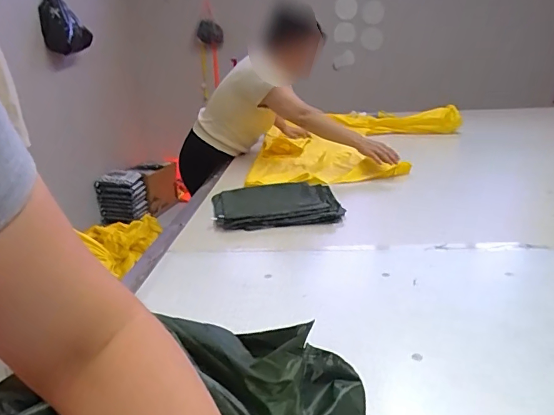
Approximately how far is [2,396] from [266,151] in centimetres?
139.1

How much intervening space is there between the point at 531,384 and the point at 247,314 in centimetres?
45.0

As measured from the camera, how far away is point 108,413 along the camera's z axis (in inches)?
10.50

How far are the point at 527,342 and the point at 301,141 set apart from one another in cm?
135.0

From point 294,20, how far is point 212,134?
1.807ft

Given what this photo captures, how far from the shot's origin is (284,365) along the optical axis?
50.9 centimetres

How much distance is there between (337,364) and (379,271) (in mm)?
350

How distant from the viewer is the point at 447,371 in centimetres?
57.8

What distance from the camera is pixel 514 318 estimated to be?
67.8 centimetres

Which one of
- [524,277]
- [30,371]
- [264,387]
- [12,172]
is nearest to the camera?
[12,172]

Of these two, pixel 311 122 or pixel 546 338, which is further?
pixel 311 122

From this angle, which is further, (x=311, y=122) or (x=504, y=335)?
(x=311, y=122)

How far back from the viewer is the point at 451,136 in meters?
1.998

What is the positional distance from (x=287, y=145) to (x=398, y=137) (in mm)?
564

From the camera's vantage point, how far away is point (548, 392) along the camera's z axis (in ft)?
1.729

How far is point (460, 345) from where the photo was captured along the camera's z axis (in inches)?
24.58

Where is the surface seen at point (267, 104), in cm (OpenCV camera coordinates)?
(-3.5, -36.9, 159.5)

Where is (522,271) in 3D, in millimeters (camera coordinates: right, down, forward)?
(454, 118, 827)

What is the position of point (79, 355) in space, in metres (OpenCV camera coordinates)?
(-0.120, 0.090, 0.271)

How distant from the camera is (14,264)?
0.252 meters

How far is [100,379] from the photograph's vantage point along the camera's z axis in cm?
27.0

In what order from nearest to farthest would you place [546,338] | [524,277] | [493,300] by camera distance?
[546,338]
[493,300]
[524,277]

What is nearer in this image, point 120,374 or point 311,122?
point 120,374
